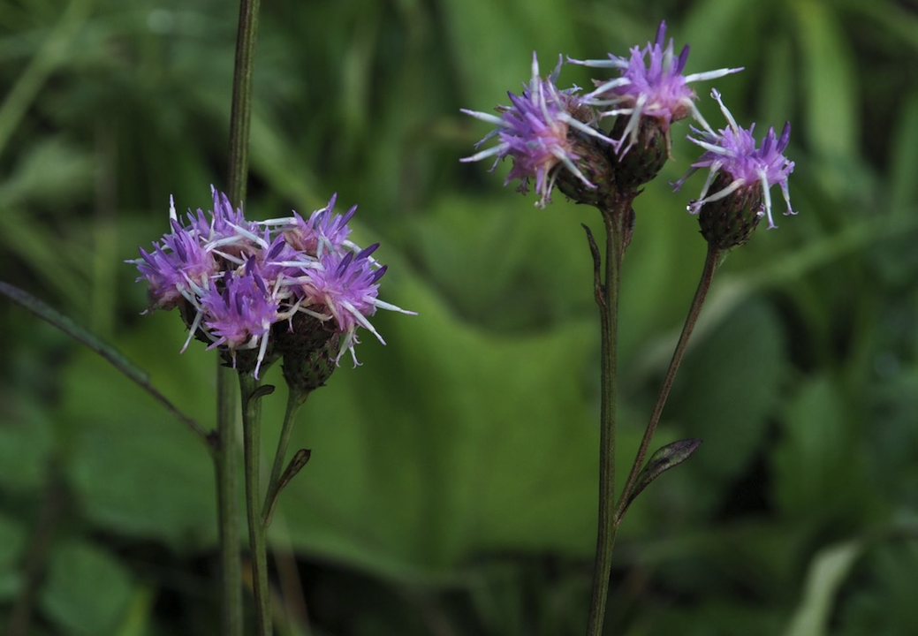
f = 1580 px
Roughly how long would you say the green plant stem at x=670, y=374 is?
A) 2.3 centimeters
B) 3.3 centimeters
B
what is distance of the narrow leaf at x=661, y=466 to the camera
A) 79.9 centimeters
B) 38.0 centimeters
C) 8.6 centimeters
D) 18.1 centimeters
D
